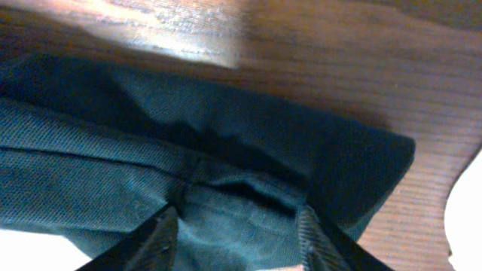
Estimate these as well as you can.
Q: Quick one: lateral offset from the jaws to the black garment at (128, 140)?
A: left by 40 mm
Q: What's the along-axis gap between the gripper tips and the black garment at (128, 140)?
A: 7 mm
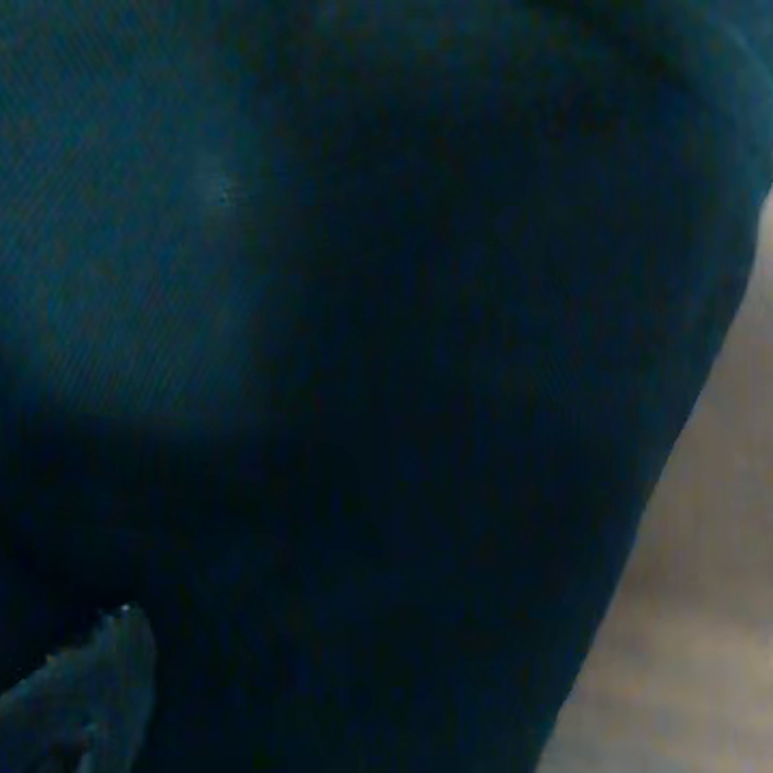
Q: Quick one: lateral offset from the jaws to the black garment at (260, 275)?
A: left by 31 mm
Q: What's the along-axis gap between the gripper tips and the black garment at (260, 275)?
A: 34 mm
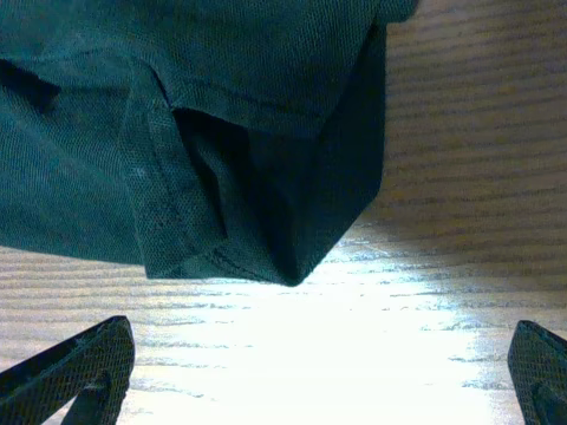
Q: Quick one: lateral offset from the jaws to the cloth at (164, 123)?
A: left by 48 mm
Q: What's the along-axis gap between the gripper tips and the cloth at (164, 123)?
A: 45 mm
